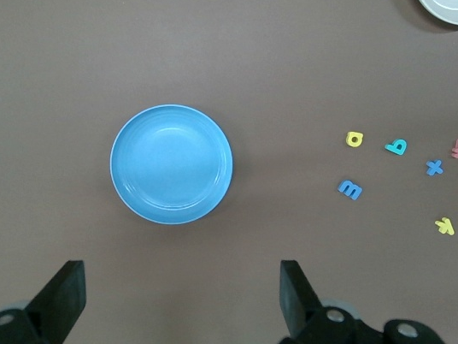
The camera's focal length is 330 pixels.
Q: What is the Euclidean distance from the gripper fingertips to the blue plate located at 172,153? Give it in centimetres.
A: 39.3 centimetres.
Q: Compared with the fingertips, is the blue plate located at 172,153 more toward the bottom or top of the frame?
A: Top.
